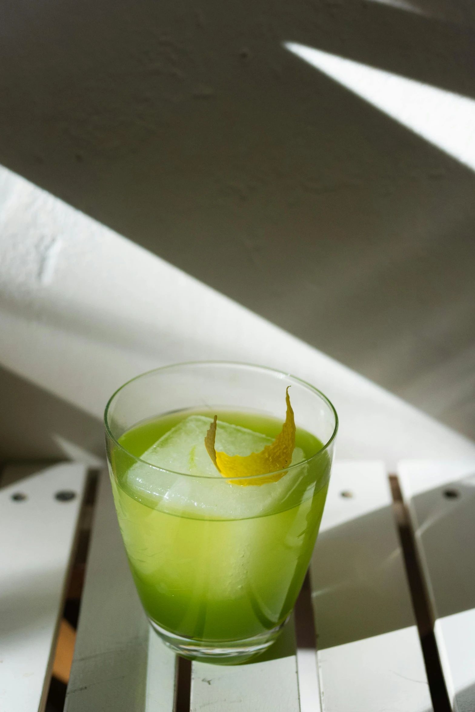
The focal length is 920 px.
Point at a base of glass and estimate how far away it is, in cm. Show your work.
Position in the image: (218, 646)
Edge pixels: (163, 641), (269, 646)
Apparent span = √((269 - 163)² + (646 - 641)²) = 106 px
True span ≈ 4.3 cm
Depth = focal length · true span / apparent span = 920 · 4.3 / 106 = 37.3 cm
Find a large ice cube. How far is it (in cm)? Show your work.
Position in the image: (205, 476)
Edge pixels: (130, 469), (310, 483)
Apparent span = √((310 - 130)² + (483 - 469)²) = 181 px
True span ≈ 6.6 cm
Depth = focal length · true span / apparent span = 920 · 6.6 / 181 = 33.5 cm
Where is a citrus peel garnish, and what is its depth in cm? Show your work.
Position in the image: (256, 459)
Edge pixels: (216, 468), (294, 441)
Apparent span = √((294 - 216)² + (468 - 441)²) = 83 px
True span ≈ 3.1 cm
Depth = focal length · true span / apparent span = 920 · 3.1 / 83 = 34.4 cm
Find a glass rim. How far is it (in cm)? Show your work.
Position in the image: (223, 362)
Edge pixels: (104, 416), (336, 420)
Apparent span = √((336 - 104)² + (420 - 416)²) = 232 px
True span ≈ 9.4 cm
Depth = focal length · true span / apparent span = 920 · 9.4 / 232 = 37.3 cm
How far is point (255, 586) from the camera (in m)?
0.349
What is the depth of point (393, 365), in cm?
50.1
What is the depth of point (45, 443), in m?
0.506
